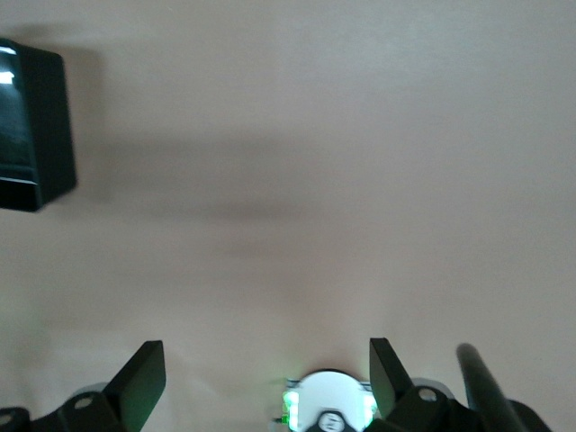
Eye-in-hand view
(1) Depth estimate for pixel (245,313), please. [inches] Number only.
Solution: 27.3
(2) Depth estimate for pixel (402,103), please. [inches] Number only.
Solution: 20.7
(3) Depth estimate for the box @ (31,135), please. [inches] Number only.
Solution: 19.4
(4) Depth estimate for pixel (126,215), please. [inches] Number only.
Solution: 25.2
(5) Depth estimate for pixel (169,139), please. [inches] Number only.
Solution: 22.9
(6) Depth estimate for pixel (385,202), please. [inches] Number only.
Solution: 22.9
